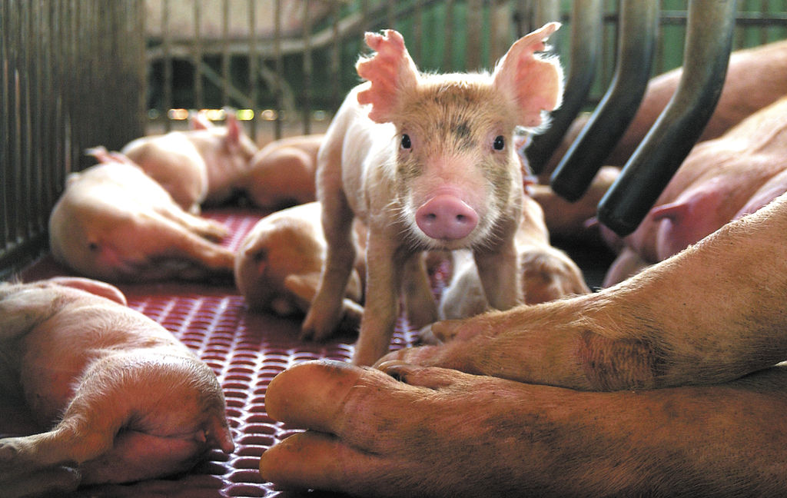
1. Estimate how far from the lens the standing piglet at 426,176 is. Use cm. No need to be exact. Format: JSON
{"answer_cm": 85}
